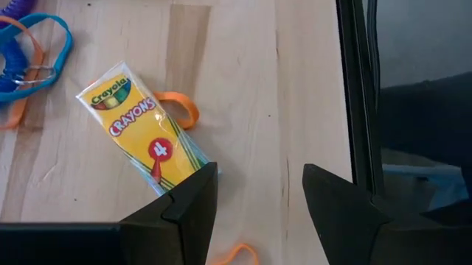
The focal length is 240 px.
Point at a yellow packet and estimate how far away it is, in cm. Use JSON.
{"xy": [161, 150], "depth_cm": 14.7}
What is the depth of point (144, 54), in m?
0.175
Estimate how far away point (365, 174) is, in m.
0.168
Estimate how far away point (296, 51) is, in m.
0.184
